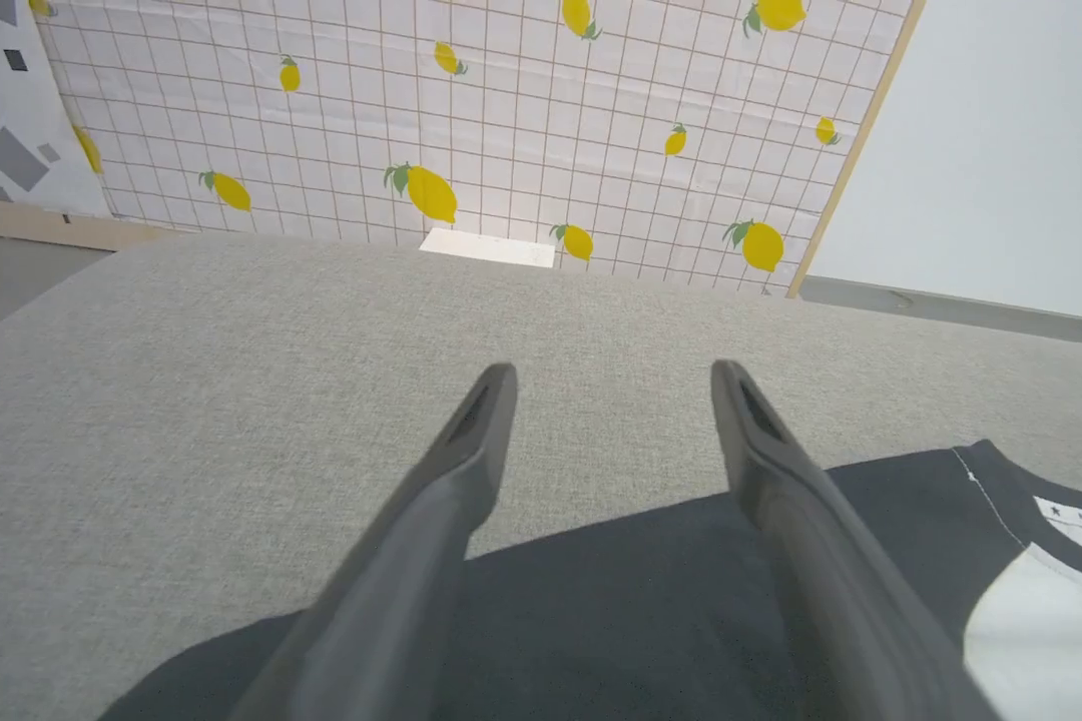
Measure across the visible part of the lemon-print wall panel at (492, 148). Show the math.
Actual size ≈ 122.1 cm
Edges: (98, 148), (854, 148)
Size in the image = 854 - 98 = 756 px
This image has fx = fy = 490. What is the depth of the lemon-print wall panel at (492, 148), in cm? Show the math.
Depth = focal length · actual size / size in the image = 490 · 122.1 / 756 = 79.1 cm
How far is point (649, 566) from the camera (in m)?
0.177
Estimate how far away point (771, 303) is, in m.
0.378
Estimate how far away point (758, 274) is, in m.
0.908
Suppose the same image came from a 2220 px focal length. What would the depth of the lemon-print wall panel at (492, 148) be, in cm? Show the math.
Depth = focal length · actual size / size in the image = 2220 · 122.1 / 756 = 358.5 cm
